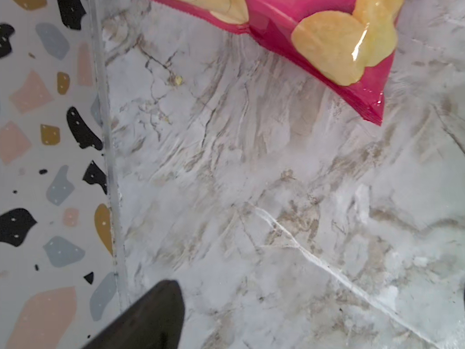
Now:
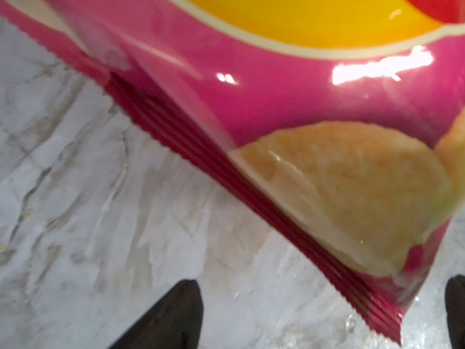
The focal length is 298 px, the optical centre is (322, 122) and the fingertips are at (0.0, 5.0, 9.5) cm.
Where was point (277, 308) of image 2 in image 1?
[329, 150]
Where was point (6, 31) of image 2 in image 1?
[191, 53]
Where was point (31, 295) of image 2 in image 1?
[213, 171]
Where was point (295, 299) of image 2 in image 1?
[336, 143]
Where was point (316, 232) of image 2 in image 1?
[321, 66]
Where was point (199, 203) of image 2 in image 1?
[283, 107]
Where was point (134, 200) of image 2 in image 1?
[253, 114]
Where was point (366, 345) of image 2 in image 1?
[378, 160]
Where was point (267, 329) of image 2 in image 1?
[325, 162]
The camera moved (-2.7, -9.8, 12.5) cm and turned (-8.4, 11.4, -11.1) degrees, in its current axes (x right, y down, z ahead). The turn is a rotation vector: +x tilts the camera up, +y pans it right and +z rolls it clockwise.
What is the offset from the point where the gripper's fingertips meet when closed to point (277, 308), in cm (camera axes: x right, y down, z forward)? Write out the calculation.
In image 1: (329, 150)
Lens distortion: small
Corrected for the turn = (329, 150) rotated by (8.4, -11.4, 11.1) degrees = (268, 101)
Disparity in y = 101 - 308 = -207 px
Pixels from centre = 101 - 122 = -21 px
Depth = (focal length * move down - pixels from centre * move ahead) / disparity = (298 * (-9.8) - (-21) * 12.5) / (-207) = (-2920.4 - (-262.5)) / (-207) = -2657.9 / (-207) = 12.8 cm
Right of the camera: about -1.9 cm
Down from the camera: about 7.4 cm
From the fingertips = (right, down, depth) - fingertips = (-1.9, 7.4, 12.8) - (0.0, 5.0, 9.5) = (-1.9, 2.4, 3.3) cm
Is that point where the fingertips would close? no
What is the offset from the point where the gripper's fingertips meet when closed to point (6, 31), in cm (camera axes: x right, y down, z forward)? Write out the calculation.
In image 1: (191, 53)
Lens distortion: small
Corrected for the turn = (191, 53) rotated by (8.4, -11.4, 11.1) degrees = (126, -41)
Disparity in x = 126 - 6 = 120 px
Pixels from centre = 126 - 322 = -196 px
Depth = (focal length * move right - pixels from centre * move ahead) / disparity = (298 * (-2.7) - (-196) * 12.5) / 120 = (-804.6 - (-2450)) / 120 = 1645.4 / 120 = 13.7 cm
Right of the camera: about -14.5 cm
Down from the camera: about -4.0 cm
From the fingertips = (right, down, depth) - fingertips = (-14.5, -4.0, 13.7) - (0.0, 5.0, 9.5) = (-14.5, -9.0, 4.2) cm
Is that point where the fingertips would close? no
